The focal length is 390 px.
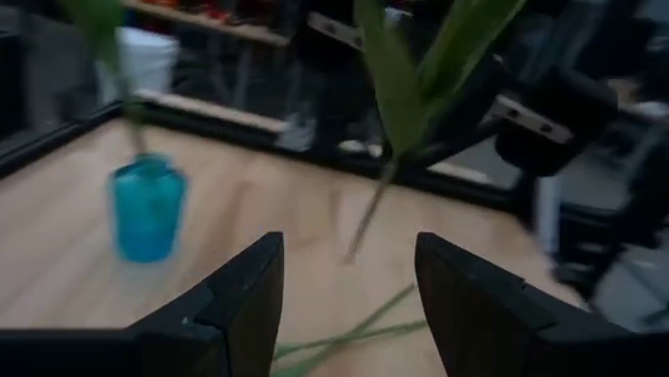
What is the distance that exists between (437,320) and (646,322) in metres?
2.73

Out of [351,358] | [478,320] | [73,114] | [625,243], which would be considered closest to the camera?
[478,320]

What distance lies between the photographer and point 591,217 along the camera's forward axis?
767 mm

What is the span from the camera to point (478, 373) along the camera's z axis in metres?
0.08

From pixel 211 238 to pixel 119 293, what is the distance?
0.387ft

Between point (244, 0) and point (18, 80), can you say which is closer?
point (18, 80)

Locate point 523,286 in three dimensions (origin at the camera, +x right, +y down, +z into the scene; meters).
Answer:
(0.036, 0.018, 0.075)

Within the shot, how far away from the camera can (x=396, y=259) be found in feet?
1.64

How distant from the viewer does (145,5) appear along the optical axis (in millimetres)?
2538

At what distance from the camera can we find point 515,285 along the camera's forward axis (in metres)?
0.08

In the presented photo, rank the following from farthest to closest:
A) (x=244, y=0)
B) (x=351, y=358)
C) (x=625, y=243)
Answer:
(x=244, y=0)
(x=625, y=243)
(x=351, y=358)

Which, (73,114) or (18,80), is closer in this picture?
(73,114)

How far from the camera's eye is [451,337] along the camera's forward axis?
0.09m

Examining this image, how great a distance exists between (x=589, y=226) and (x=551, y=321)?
0.80 metres

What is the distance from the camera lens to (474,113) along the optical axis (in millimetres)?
232

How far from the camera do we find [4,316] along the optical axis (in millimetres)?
289

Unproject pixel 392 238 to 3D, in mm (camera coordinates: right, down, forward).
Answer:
(79, 68, 540)

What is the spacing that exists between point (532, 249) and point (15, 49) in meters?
2.62

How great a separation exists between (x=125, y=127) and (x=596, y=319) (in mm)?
700

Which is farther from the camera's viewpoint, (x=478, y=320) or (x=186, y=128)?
(x=186, y=128)

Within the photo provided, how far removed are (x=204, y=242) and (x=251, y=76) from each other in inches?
114.77

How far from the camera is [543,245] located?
2.094 feet

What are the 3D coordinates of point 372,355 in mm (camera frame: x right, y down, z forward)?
(33, 149, 353)
